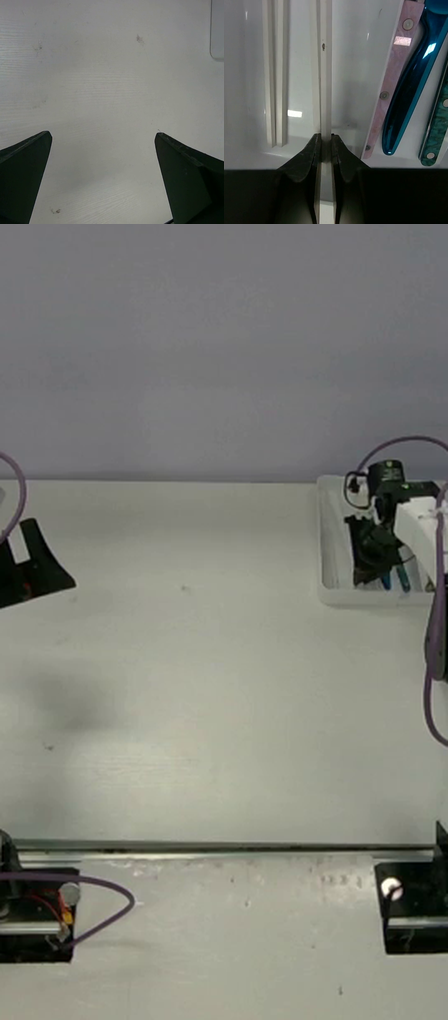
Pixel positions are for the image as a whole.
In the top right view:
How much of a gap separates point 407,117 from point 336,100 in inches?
2.13

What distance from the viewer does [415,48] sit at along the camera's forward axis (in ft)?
0.41

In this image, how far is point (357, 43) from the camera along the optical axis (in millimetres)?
127

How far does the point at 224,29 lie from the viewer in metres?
0.10

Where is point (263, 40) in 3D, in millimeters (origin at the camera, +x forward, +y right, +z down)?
(127, -50, -49)

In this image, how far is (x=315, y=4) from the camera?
117 mm

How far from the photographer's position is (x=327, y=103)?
0.14m

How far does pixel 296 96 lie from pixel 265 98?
0.03 metres

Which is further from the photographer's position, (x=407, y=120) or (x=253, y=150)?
(x=253, y=150)

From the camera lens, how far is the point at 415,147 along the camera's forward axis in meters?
0.16

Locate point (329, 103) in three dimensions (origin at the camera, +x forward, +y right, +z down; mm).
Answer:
(144, -5, -6)

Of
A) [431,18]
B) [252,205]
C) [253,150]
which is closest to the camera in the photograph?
[252,205]

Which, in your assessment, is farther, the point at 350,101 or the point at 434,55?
the point at 350,101

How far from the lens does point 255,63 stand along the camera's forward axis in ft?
0.44

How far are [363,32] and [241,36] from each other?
0.08m

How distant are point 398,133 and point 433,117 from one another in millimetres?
28

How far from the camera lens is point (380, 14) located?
0.12 meters
